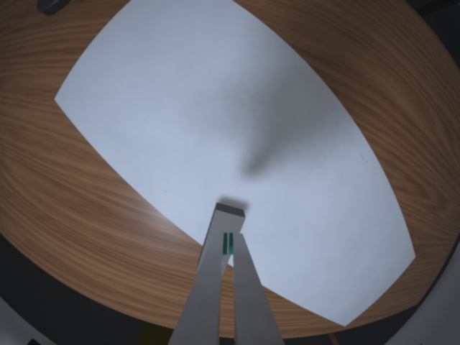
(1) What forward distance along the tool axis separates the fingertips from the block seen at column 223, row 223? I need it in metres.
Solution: Something like 0.05 m.
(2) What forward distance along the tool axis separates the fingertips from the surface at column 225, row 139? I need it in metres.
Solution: Something like 0.06 m.
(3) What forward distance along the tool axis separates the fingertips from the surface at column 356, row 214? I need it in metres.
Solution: Something like 0.07 m.
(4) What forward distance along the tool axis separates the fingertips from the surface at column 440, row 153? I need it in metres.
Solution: Something like 0.08 m.
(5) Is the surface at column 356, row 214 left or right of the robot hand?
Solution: From what I can see, right.
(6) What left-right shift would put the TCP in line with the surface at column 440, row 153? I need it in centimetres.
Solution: 38 cm right, more or less.
